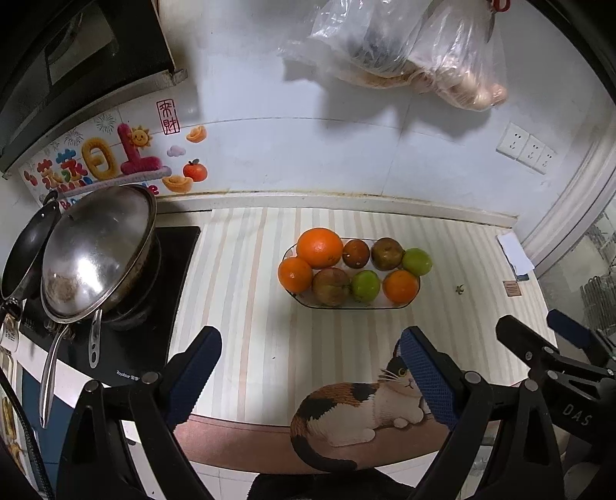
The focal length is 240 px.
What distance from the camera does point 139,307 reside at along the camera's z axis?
1.188 ft

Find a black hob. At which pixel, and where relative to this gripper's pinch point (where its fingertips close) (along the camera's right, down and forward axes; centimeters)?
[154,346], offset (-29.2, 13.0, 22.5)

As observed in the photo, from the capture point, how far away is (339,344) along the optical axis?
1.292 feet

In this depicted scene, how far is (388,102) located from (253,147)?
0.284 metres

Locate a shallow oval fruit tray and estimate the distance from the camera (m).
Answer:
[347, 306], 0.428 m

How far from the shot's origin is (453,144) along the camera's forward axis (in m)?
0.407

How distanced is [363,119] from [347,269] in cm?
30.2

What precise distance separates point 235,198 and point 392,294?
1.353 feet

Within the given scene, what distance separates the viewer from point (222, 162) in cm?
46.4

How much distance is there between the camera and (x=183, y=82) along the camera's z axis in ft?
0.962

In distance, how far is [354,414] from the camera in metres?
0.322

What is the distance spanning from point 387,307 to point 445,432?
0.281m

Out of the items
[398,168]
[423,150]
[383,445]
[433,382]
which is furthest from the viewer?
[398,168]

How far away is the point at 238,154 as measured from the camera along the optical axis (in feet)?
1.473

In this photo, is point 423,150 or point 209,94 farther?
point 423,150

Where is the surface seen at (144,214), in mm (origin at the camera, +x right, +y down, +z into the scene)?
(-290, -81, 339)

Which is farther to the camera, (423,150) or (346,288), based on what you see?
(423,150)

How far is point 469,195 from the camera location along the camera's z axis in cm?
52.9

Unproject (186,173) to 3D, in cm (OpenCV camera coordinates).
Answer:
(-28.7, -20.5, 47.7)
